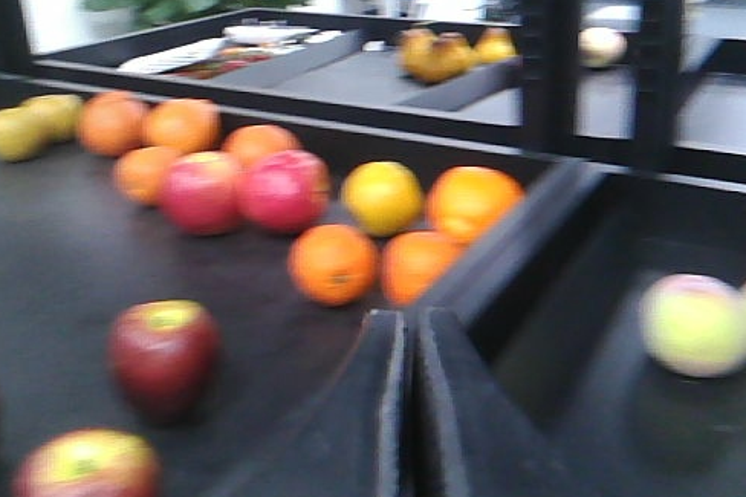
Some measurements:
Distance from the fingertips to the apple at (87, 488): 34.0 centimeters.
